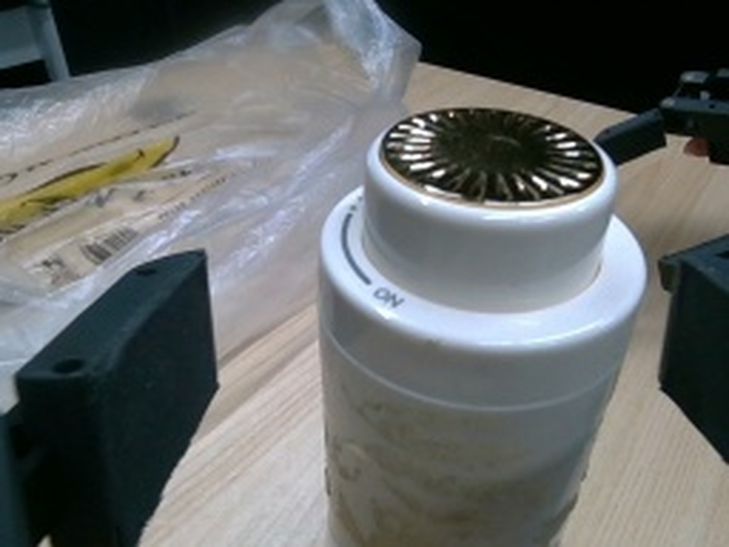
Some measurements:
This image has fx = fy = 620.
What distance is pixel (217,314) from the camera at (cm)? roughly 28.3 cm
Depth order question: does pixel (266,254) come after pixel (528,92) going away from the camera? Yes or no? no
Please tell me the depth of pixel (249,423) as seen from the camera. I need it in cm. roughly 26.8 cm
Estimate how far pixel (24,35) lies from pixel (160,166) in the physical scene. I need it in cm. roughly 177.8 cm
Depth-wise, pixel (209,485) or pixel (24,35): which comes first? pixel (209,485)
